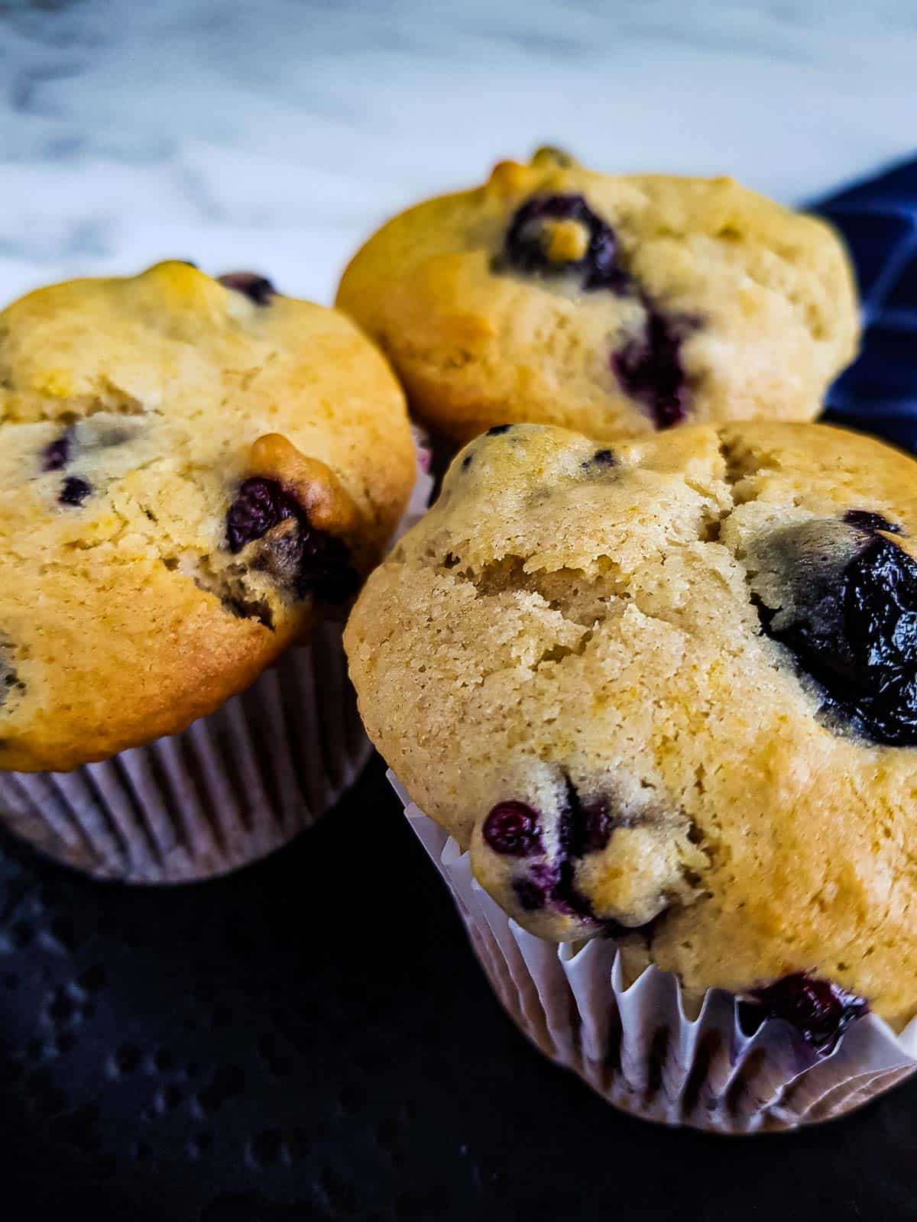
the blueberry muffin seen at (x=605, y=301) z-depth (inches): 8.2
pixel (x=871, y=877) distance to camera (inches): 6.2
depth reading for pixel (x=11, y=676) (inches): 7.0
